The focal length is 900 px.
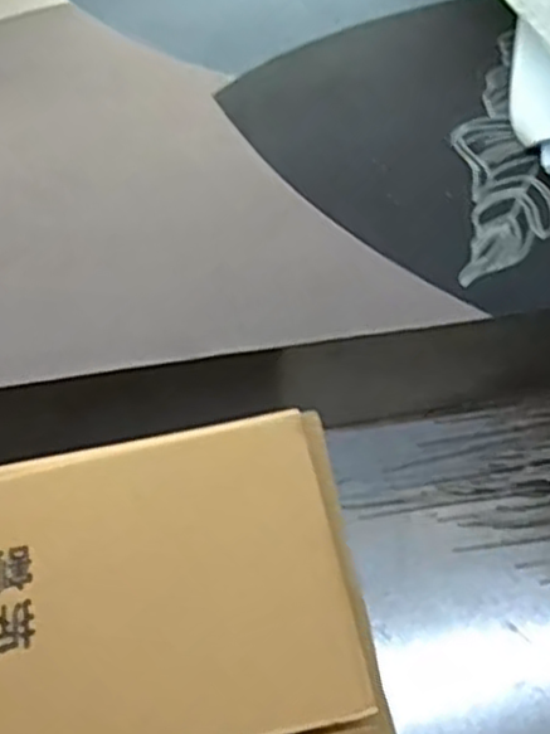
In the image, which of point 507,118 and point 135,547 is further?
point 507,118

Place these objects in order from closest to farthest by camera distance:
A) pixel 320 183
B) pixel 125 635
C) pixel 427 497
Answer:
pixel 125 635 → pixel 320 183 → pixel 427 497

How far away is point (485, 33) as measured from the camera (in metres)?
0.59

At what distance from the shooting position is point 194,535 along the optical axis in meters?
0.44

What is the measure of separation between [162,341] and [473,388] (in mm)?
243

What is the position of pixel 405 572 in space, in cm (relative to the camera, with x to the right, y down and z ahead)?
(8.4, 13.1, 58.6)

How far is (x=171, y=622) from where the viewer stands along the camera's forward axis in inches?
16.48

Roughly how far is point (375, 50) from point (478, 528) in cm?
32.4

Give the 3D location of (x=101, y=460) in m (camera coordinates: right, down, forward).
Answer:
(-0.090, 0.048, 0.465)

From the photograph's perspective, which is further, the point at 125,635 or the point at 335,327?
the point at 335,327

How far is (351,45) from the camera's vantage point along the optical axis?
599mm

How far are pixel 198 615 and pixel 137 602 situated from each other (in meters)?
0.03

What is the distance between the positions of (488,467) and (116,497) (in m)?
0.28

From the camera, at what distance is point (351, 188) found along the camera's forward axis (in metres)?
0.54

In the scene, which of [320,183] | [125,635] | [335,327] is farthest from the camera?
[320,183]

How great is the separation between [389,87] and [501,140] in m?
0.08

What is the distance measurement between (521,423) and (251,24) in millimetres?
337

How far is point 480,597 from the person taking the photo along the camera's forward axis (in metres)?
0.58

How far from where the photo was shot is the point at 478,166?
0.55m

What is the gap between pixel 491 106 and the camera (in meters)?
0.56

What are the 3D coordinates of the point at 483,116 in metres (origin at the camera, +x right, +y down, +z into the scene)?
(0.131, -0.158, 0.561)

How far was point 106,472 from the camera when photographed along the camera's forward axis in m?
0.46

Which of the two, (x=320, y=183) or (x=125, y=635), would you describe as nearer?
(x=125, y=635)
